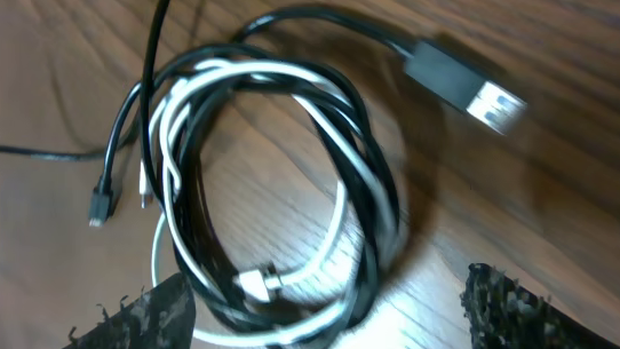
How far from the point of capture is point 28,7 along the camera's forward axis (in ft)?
0.843

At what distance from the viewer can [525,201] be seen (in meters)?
0.119

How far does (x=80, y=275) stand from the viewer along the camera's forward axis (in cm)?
24.5

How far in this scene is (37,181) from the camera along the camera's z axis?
0.265 metres

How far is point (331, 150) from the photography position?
0.121 meters

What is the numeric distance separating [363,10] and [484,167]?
7.4cm

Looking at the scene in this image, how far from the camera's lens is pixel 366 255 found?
118mm

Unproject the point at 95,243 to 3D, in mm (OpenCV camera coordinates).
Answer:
(-134, 43, 236)

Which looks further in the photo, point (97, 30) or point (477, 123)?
point (97, 30)

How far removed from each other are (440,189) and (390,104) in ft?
0.120

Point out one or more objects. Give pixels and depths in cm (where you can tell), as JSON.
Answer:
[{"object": "white cable", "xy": [259, 72]}, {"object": "flat plug", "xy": [478, 90], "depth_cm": 11.5}, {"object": "black cable", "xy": [304, 12]}]

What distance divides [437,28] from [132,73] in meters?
0.165

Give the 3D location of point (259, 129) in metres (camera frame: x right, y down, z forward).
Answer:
(-0.023, -0.020, 0.169)

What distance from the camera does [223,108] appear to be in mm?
178

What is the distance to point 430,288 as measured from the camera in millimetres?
136

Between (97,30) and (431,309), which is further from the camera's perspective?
(97,30)
